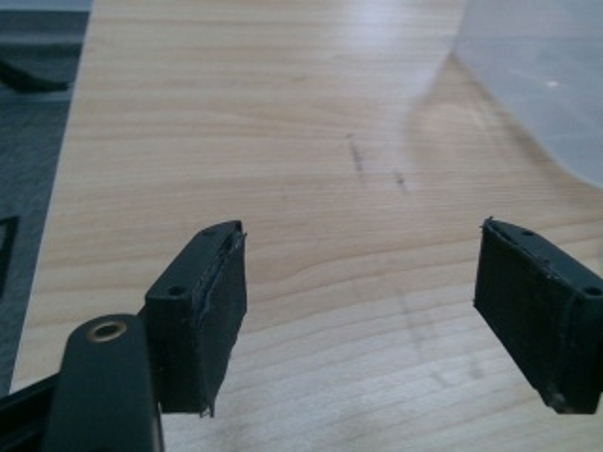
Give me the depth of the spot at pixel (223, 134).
Roughly 22.7 cm

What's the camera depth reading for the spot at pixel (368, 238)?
Roughly 19.3 cm

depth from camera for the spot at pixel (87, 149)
Roughly 20.9 cm

